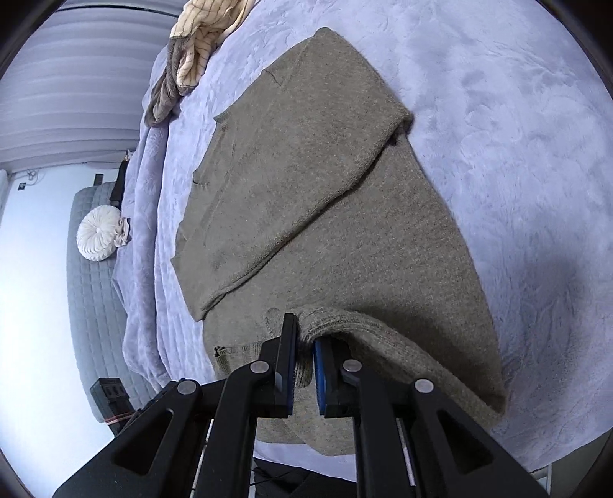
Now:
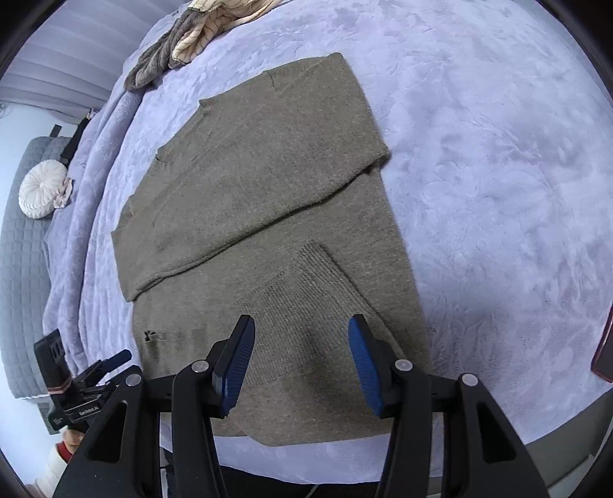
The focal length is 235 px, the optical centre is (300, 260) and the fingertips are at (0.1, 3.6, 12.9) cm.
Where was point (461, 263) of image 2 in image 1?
[522, 229]
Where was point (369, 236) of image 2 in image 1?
[411, 216]
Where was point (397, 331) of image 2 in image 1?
[456, 326]
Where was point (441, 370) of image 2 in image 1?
[512, 366]
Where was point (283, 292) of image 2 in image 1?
[330, 295]
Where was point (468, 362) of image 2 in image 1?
[543, 355]
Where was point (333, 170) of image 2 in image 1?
[356, 150]
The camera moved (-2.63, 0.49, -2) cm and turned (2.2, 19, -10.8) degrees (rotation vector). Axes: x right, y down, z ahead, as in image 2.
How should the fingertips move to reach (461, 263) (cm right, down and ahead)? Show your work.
Same point in image 1: (522, 229)
Lens distortion: too large to triangulate
Estimated depth ≈ 13.8 cm
Right of the camera ≈ 11.4 cm
Down from the camera ≈ 0.2 cm
Offset = (right, down, depth) - fingertips = (11.4, 0.2, 13.8) - (0.1, 3.6, 12.9) = (11.3, -3.4, 0.9) cm
Between the fingers? no
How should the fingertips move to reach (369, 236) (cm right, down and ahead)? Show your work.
Same point in image 1: (411, 216)
Lens distortion: too large to triangulate
Estimated depth ≈ 17.0 cm
Right of the camera ≈ 5.2 cm
Down from the camera ≈ -1.8 cm
Offset = (right, down, depth) - fingertips = (5.2, -1.8, 17.0) - (0.1, 3.6, 12.9) = (5.1, -5.4, 4.1) cm
Between the fingers? no
